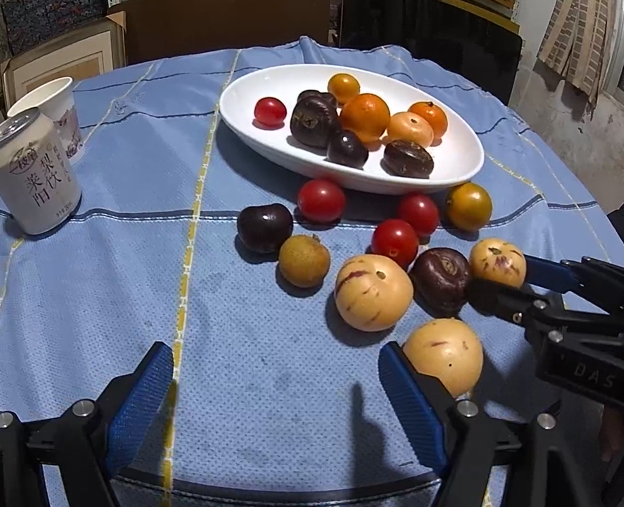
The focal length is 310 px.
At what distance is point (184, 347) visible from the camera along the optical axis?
0.141 metres

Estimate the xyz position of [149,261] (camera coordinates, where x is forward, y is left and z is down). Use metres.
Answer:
(0.170, 0.100, 0.004)

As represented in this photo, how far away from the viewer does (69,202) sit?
17.9cm

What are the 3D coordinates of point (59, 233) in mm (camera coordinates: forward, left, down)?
(174, 190, -18)

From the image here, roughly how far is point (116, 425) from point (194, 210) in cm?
16.3

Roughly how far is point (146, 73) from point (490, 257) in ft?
1.792

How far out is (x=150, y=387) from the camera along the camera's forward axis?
0.281 ft

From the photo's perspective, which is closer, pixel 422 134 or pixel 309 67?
pixel 422 134

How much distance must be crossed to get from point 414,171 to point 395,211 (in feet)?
0.126

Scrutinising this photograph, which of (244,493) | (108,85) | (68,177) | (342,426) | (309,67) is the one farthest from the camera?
(108,85)

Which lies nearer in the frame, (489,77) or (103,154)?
(103,154)

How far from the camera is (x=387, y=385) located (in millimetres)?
105

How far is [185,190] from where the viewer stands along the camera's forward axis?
0.211 m

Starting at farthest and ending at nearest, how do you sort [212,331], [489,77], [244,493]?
[489,77], [212,331], [244,493]

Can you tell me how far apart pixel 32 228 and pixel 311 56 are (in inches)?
18.74

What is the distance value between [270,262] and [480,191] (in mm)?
163

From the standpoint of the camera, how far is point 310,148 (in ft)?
0.817

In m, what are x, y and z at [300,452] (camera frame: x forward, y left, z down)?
(0.116, 0.003, 0.089)

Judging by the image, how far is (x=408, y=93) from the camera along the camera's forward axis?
1.096 feet

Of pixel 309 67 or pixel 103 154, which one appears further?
pixel 309 67

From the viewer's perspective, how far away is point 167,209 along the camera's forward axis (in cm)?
19.8

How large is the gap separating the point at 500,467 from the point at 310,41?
0.647m

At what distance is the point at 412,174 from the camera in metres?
0.227
